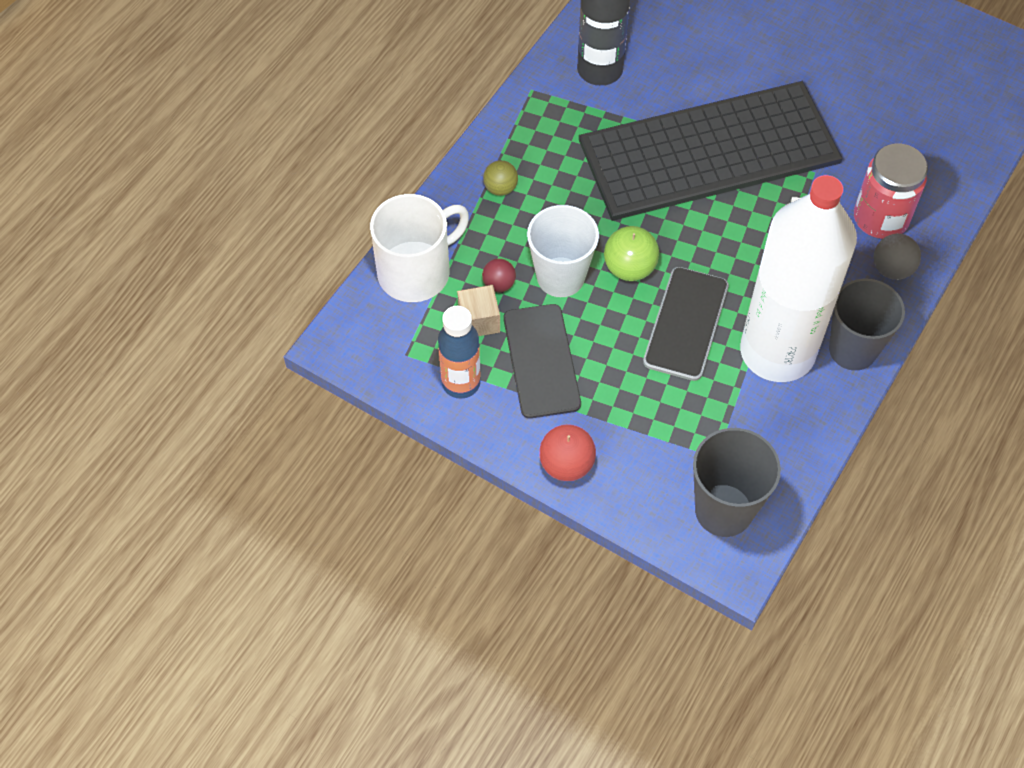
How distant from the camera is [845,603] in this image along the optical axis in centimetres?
241.2

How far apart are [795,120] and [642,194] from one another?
0.227 metres

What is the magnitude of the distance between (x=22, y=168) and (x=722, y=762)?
1.683m

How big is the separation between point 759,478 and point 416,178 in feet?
4.575

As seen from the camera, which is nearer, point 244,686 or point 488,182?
point 488,182

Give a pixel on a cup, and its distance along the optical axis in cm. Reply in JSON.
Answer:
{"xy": [733, 479], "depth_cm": 163.4}

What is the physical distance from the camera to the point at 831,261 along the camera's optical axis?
4.946 ft

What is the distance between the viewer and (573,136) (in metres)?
1.886

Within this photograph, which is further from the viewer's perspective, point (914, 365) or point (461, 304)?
point (914, 365)

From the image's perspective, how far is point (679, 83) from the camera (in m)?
1.928

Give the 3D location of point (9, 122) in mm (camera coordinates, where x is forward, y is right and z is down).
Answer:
(2890, -969, -505)

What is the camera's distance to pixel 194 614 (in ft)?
7.888

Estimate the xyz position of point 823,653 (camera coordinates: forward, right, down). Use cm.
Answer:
(237.1, 49.3, 42.7)

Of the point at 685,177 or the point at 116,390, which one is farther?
the point at 116,390

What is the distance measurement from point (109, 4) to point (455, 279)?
1597 millimetres

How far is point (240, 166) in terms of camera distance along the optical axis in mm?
2838

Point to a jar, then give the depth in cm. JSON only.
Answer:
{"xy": [891, 190], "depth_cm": 172.7}

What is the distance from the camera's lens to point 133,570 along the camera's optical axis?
244.1cm

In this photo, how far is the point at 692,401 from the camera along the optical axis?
170.2cm
